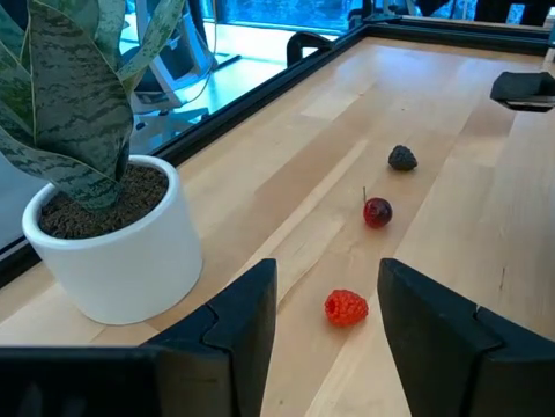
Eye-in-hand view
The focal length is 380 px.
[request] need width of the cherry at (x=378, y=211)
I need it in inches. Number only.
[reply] 0.9
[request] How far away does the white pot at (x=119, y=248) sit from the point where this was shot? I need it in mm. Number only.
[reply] 206
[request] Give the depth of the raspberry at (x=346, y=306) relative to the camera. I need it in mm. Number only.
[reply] 230
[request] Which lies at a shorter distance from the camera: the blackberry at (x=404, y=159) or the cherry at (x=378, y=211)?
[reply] cherry
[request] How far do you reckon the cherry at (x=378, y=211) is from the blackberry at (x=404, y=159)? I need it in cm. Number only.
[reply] 8.5
